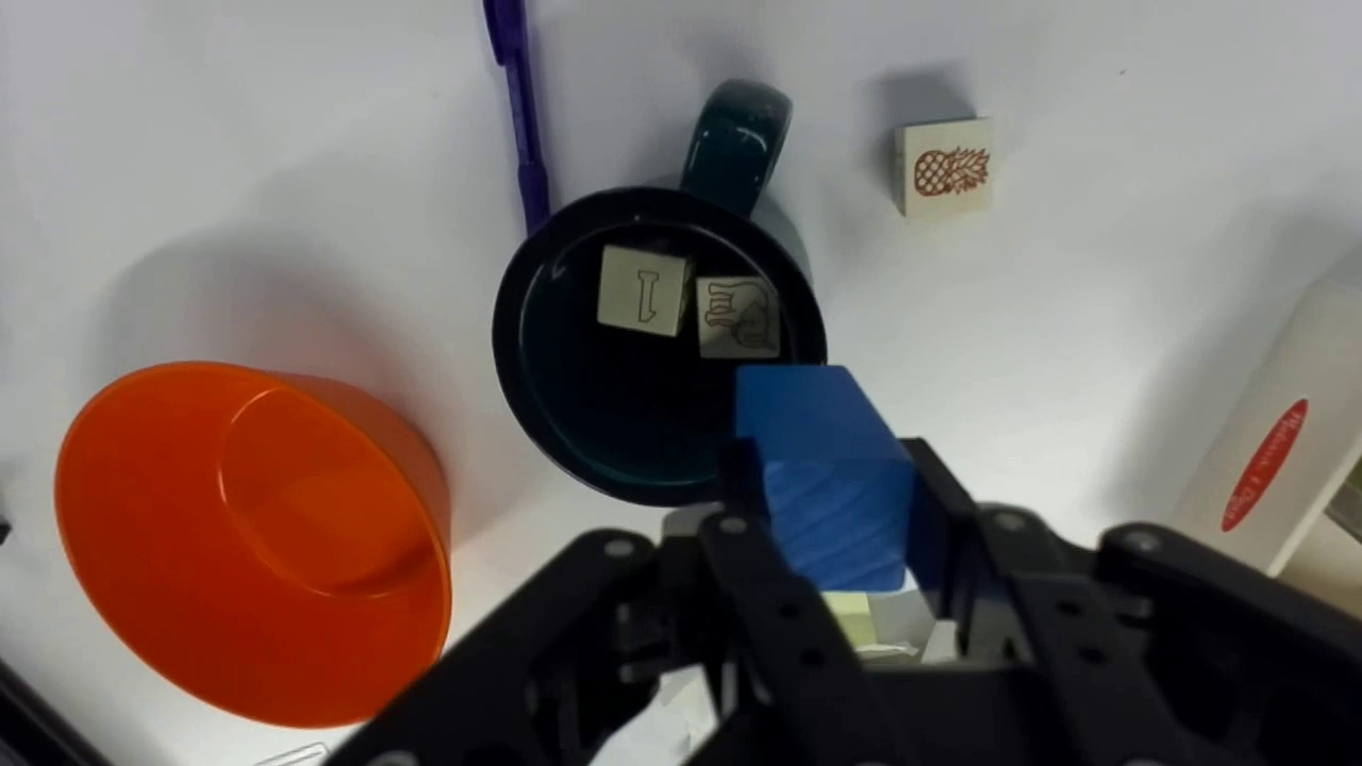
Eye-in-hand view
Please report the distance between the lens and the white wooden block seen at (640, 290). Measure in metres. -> 0.289 m
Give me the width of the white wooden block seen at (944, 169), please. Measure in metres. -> 0.032 m
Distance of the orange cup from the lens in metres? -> 0.404 m
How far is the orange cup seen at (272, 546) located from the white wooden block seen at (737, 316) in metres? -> 0.283 m
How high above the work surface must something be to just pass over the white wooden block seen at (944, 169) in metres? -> 0.029 m
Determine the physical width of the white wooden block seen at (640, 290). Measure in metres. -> 0.033 m
